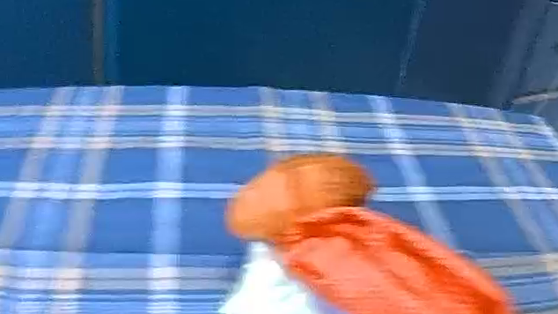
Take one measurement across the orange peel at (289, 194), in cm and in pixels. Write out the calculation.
Physical span: about 6.2 cm
Edge pixels: (225, 220), (361, 167)
Apparent span = sqrt((361 - 225)^2 + (220 - 167)^2) = 146 px
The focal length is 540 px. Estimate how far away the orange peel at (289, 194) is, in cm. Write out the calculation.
Distance from the camera = focal length * physical span / apparent span = 540 * 6.2 / 146 = 22.9 cm
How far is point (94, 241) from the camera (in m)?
0.26
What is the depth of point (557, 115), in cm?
128.9
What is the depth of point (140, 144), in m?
0.33
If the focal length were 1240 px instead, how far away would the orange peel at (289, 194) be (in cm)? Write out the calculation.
Distance from the camera = focal length * physical span / apparent span = 1240 * 6.2 / 146 = 52.7 cm
